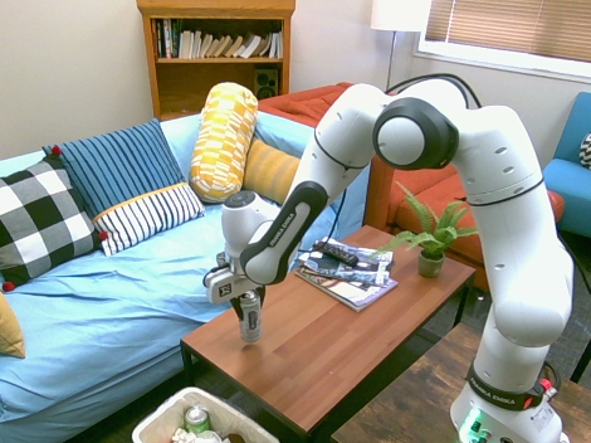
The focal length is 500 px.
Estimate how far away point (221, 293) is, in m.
1.14
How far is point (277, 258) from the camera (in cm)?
94.4
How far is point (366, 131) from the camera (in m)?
0.80
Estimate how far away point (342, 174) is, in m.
0.86
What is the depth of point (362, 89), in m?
0.78
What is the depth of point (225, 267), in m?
1.11
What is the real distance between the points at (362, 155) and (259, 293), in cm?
49.1
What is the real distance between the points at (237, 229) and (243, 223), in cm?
2.0
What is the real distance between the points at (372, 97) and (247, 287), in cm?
53.9
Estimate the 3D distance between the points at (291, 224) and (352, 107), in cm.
22.5
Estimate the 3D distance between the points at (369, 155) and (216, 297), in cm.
48.3
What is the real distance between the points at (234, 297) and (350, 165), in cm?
46.1
